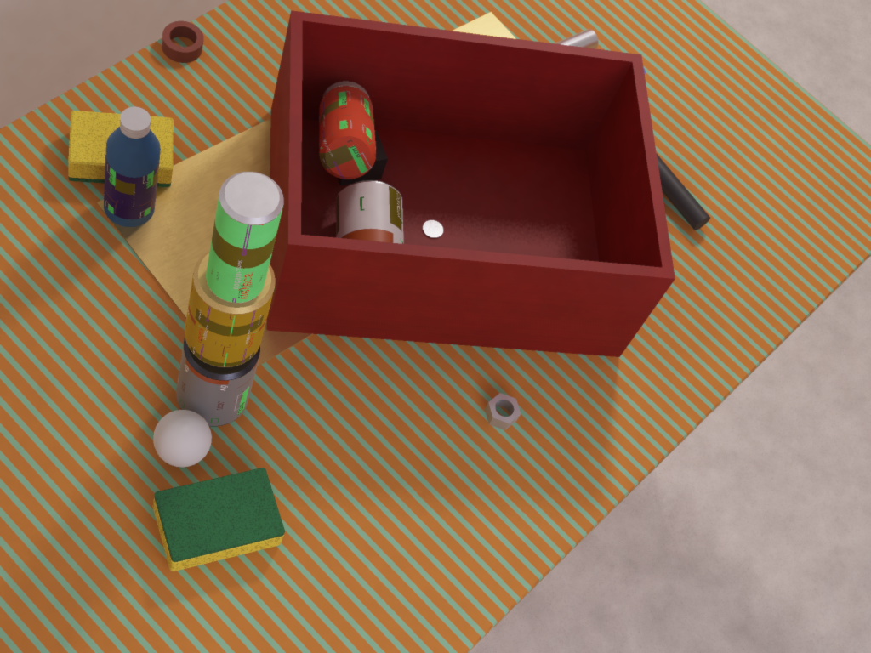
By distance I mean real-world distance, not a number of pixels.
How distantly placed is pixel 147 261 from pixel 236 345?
0.837 feet

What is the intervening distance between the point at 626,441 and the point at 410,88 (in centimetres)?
47.0

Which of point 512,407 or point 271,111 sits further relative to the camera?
point 271,111

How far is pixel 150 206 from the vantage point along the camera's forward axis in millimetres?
1502

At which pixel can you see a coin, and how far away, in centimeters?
[432, 229], 160.1 centimeters

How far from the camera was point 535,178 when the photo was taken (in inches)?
65.96

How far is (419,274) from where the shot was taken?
1406 millimetres

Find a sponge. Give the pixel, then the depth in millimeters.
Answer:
(218, 519), 1342 millimeters

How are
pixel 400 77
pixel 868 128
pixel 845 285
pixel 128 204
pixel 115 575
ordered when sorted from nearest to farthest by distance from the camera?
1. pixel 115 575
2. pixel 128 204
3. pixel 400 77
4. pixel 845 285
5. pixel 868 128

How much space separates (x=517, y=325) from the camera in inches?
59.22

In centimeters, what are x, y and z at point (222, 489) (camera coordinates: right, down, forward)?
(-20.8, 15.9, 135.8)

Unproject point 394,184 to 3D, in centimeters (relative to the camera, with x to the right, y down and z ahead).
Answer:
(-4.8, -16.5, 162.2)

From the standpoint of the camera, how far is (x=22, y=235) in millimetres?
1484

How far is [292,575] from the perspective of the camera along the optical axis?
1364 mm

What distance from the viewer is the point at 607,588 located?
220.6cm

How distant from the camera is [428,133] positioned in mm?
1672

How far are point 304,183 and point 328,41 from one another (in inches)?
6.59

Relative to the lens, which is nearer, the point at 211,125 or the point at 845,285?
the point at 211,125

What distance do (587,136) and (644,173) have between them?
7.72 inches
